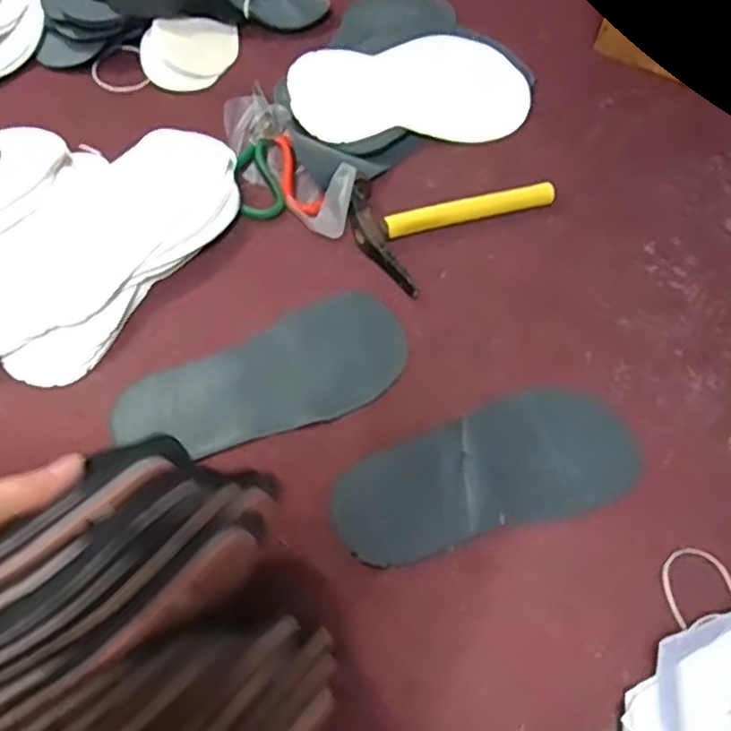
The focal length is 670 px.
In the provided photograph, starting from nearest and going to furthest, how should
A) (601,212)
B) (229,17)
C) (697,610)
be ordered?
(697,610) → (601,212) → (229,17)

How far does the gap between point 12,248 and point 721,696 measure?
0.62m

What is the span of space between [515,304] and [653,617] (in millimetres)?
273

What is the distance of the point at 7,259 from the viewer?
569 mm

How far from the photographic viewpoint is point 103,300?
0.55 m

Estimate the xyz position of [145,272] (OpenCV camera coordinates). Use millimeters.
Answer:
(-186, -78, 566)

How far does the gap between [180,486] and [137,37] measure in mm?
558

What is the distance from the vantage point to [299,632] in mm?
379

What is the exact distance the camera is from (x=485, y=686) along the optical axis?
1.430ft

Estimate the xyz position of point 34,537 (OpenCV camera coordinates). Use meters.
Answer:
(-0.187, 0.097, 0.379)

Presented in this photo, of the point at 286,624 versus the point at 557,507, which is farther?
the point at 557,507

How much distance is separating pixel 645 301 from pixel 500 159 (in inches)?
8.35

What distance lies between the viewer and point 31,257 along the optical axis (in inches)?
22.42

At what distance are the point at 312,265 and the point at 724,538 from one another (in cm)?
39.3

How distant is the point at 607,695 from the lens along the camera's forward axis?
434mm

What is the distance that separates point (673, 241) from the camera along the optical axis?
2.113 ft

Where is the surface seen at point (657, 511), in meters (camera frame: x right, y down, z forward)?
(0.218, 0.109, 0.499)

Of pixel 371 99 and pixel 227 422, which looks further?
pixel 371 99

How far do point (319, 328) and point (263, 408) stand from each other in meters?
0.08

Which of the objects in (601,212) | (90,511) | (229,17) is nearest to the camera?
(90,511)

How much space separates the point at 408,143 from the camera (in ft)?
2.23

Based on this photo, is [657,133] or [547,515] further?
[657,133]

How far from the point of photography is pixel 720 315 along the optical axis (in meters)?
0.59
